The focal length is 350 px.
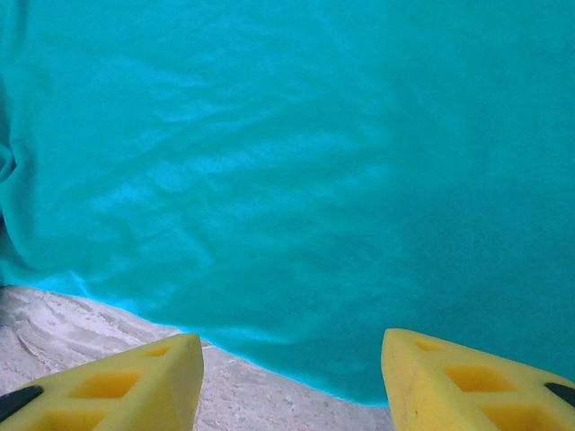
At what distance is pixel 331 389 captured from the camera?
166mm

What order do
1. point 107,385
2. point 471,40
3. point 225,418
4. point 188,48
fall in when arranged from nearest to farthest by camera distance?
1. point 107,385
2. point 225,418
3. point 471,40
4. point 188,48

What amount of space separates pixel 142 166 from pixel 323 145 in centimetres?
12.9

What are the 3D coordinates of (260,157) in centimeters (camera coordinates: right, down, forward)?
(-1.7, -3.7, 22.1)

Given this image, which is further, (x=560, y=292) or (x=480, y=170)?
(x=480, y=170)

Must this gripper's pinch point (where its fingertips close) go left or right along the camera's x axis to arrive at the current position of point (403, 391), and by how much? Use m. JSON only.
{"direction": "right", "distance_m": 0.025}

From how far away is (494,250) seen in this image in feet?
0.547

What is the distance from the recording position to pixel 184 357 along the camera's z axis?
81 millimetres

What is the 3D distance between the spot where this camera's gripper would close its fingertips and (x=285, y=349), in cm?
9.1

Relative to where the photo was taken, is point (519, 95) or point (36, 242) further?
point (36, 242)

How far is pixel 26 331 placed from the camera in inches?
9.12

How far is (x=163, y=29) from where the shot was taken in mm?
288

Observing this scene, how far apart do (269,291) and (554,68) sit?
7.67 inches

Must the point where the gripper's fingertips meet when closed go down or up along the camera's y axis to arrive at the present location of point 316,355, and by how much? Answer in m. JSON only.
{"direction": "down", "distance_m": 0.033}

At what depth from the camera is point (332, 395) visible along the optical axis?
16.6 centimetres

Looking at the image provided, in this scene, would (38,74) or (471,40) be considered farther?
(38,74)

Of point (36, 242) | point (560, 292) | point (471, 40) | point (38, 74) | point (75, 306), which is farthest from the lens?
point (38, 74)

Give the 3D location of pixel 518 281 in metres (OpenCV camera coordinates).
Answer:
(0.106, 0.030, 0.160)

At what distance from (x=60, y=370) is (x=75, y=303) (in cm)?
4.0

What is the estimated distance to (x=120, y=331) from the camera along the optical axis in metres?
0.211

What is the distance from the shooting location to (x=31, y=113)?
0.299 m

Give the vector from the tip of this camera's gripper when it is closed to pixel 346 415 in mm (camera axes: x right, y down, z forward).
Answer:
(26, 58, 69)

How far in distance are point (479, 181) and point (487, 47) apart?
0.086 m

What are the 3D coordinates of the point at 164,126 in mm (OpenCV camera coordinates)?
(-89, -65, 252)

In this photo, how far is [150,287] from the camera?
0.697 ft

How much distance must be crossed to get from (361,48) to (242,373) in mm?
209

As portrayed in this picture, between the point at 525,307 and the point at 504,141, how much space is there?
0.085 metres
